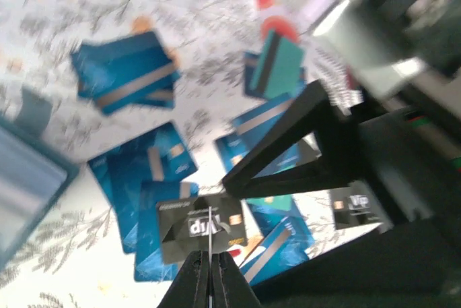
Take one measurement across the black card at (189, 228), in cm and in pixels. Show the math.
Physical size ≈ 8.2 cm
Edges: (159, 233), (243, 221)
Size in pixels = √((243 - 159)² + (233 - 221)²) = 85 px
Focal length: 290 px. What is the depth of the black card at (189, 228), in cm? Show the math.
Depth = focal length · physical size / size in pixels = 290 · 8.2 / 85 = 28.0 cm
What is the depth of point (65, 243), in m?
0.225
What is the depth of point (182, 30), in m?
0.294
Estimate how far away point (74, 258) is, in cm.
22.5
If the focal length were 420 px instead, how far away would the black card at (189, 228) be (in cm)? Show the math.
Depth = focal length · physical size / size in pixels = 420 · 8.2 / 85 = 40.5 cm
